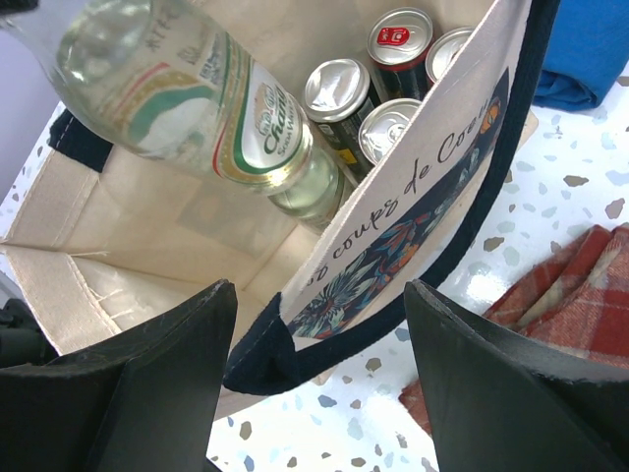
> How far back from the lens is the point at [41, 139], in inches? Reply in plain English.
The camera depth at the point at [41, 139] is 25.7 inches.
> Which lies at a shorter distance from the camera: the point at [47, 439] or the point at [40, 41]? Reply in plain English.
The point at [47, 439] and the point at [40, 41] differ in depth, and the closer of them is the point at [47, 439].
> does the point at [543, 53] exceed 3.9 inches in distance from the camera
Yes.
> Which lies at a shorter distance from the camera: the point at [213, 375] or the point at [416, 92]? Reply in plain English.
In this photo, of the point at [213, 375] and the point at [416, 92], the one closer to the camera is the point at [213, 375].
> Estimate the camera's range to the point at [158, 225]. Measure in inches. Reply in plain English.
Looking through the camera, the point at [158, 225] is about 11.4 inches away.
